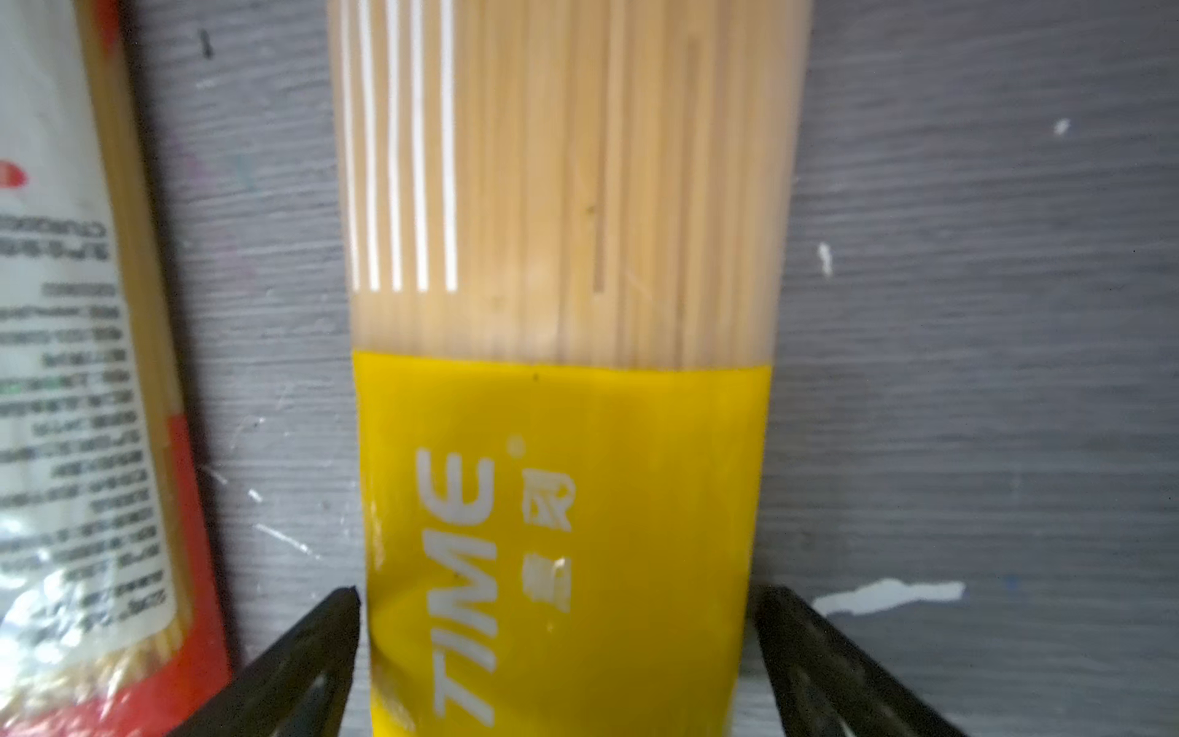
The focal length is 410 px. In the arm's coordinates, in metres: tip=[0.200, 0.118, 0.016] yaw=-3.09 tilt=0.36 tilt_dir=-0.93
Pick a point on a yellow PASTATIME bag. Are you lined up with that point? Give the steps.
Yellow PASTATIME bag: at (559, 489)
Where the gripper would land: (559, 609)
Error right in the image ≈ 0.005 m
Error up in the image ≈ 0.037 m
Image right, in the arm's axes = (cos(yaw), sin(yaw)) = (cos(-3.09), sin(-3.09)) = (-0.999, -0.052)
Image up, in the arm's axes = (-sin(yaw), cos(yaw)) = (0.052, -0.999)
Move = error right · image right + error up · image up = 0.005 · (-0.999, -0.052) + 0.037 · (0.052, -0.999) = (-0.003, -0.037) m
New position = tip + move = (0.200, 0.118) + (-0.003, -0.037) = (0.197, 0.081) m
Distance to move = √((-0.003)² + (-0.037)²) = 0.037 m
Lined up (within 0.02 m)? 0.037 ≥ 0.02, so no
